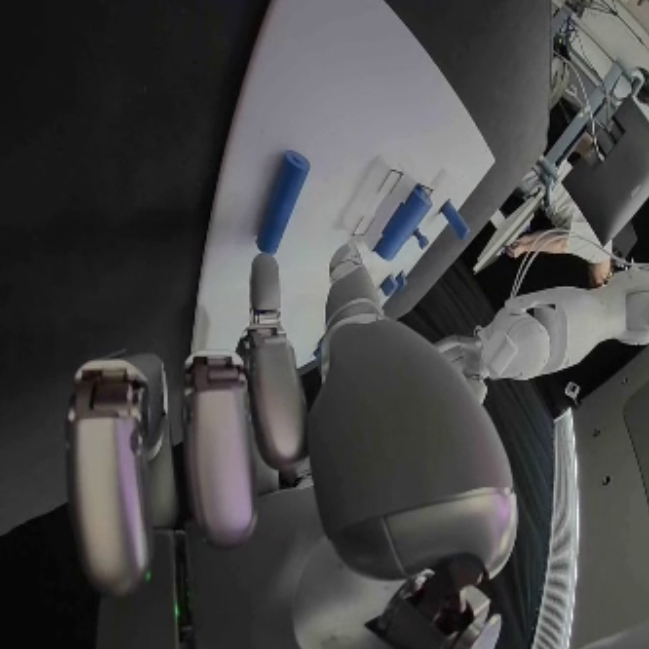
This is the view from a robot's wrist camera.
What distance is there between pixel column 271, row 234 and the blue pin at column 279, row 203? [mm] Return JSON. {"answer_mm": 17}
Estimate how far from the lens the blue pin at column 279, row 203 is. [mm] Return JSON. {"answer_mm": 130}
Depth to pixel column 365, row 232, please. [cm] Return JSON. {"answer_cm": 21.5}
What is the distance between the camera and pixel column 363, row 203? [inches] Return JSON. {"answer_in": 7.5}
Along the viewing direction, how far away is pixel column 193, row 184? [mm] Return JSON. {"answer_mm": 108}
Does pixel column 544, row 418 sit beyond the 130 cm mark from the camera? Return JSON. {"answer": true}
